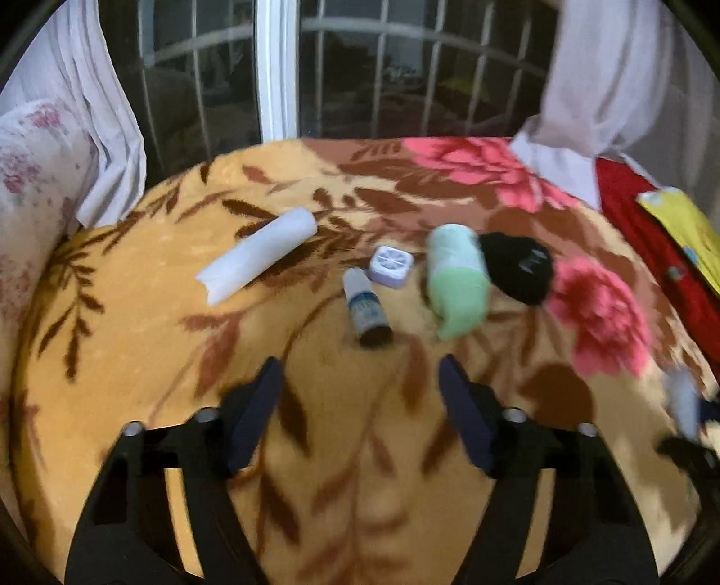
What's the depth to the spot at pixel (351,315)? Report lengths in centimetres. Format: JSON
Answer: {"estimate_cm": 19.5}
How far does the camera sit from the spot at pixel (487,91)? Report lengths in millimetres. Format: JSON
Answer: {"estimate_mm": 442}
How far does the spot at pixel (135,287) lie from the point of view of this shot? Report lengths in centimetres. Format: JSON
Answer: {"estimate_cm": 20.0}
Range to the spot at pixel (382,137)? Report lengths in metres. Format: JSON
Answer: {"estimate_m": 0.504}
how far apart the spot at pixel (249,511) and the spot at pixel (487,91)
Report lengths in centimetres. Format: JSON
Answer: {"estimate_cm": 73.6}
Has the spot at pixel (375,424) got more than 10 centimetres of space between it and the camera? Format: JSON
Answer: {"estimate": true}
